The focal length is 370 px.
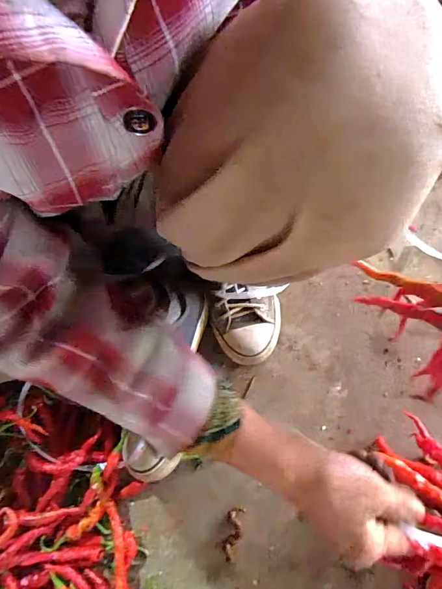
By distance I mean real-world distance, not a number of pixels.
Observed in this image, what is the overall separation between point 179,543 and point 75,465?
148 millimetres

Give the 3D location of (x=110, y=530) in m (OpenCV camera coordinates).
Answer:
(-0.127, 0.273, 0.427)

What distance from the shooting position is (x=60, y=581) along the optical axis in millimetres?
394

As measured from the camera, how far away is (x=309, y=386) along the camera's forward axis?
478mm

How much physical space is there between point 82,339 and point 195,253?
0.319 feet

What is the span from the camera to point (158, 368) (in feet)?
0.85

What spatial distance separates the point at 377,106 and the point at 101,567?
1.660ft

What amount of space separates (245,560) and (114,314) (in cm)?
33.2

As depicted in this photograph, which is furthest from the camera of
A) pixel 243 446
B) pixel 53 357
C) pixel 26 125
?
pixel 243 446

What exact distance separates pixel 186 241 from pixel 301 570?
1.335 feet

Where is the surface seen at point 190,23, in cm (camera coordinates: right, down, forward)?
(-1.3, -11.4, 15.5)

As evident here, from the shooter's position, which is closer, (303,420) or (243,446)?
(243,446)

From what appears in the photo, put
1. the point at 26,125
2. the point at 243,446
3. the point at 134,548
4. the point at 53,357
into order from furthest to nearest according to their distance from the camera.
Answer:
the point at 134,548 > the point at 243,446 > the point at 53,357 > the point at 26,125

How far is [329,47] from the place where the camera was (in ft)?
0.39

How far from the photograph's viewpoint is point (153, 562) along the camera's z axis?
415mm

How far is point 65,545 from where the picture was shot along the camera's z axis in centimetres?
40.6

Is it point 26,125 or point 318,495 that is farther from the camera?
point 318,495

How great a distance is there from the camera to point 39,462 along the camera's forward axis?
16.21 inches

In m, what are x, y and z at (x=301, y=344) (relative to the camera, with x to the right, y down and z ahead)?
(0.108, 0.068, 0.495)

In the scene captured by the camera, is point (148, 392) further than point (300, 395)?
No

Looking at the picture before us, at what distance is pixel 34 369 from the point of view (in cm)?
24.0

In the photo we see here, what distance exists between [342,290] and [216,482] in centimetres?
30.0

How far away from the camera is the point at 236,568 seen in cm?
40.7
